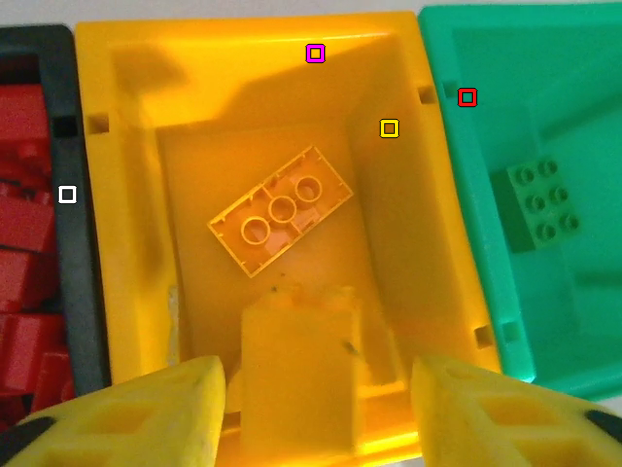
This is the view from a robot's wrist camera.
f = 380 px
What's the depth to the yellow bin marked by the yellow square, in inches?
6.3

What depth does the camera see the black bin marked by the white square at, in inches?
4.5

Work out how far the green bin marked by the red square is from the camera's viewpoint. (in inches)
5.5

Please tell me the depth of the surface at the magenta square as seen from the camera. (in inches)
5.7

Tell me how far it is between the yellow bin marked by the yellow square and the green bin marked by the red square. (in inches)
1.3

